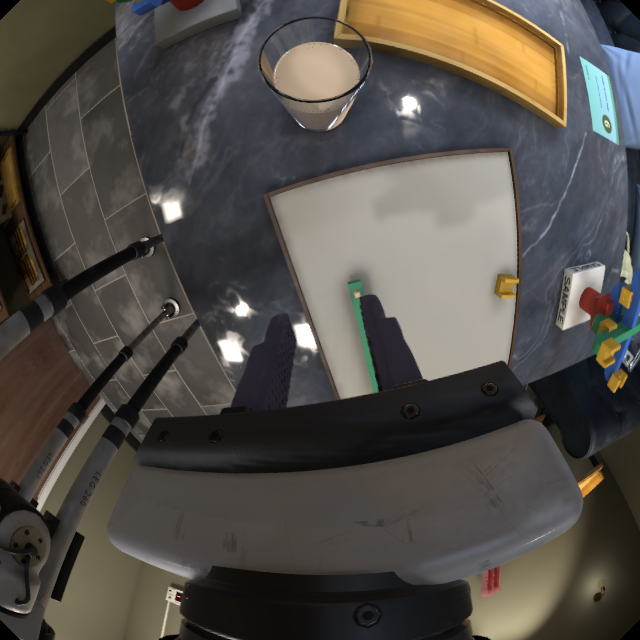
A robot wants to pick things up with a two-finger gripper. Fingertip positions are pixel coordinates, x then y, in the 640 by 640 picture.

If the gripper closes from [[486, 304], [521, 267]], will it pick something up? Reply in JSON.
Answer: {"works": true}

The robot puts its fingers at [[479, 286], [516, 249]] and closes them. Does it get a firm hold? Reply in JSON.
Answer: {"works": false, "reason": "slips"}

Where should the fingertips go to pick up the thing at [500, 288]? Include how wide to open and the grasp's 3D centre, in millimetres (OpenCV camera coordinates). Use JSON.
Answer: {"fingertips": [[491, 284], [515, 285]], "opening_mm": 48, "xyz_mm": [262, -50, 311]}

